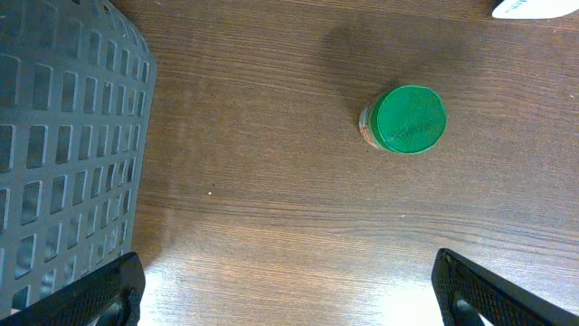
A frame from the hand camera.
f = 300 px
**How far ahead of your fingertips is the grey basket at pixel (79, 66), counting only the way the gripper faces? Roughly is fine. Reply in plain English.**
Along where the gripper points, the separation between its tips and the grey basket at pixel (79, 66) is 6 in.

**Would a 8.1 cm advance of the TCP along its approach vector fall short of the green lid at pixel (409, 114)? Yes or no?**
Yes.

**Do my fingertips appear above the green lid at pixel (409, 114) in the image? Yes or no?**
No.

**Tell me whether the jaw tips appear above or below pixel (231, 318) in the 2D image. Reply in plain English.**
The jaw tips appear above pixel (231, 318) in the 2D image.

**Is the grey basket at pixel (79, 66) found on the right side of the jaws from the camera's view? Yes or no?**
No.

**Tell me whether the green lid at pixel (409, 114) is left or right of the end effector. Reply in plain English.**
For alignment with the green lid at pixel (409, 114), the direction of travel is right.

